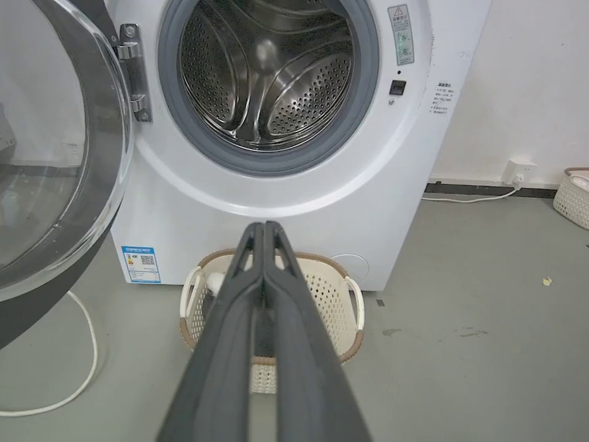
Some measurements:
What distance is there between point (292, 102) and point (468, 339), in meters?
0.721 m.
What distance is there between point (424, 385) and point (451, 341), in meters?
0.140 m.
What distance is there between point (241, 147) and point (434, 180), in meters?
0.912 m.
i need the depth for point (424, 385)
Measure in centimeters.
59.8 cm.
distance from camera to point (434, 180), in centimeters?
120.0 cm.
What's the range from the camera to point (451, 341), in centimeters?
68.6 cm.
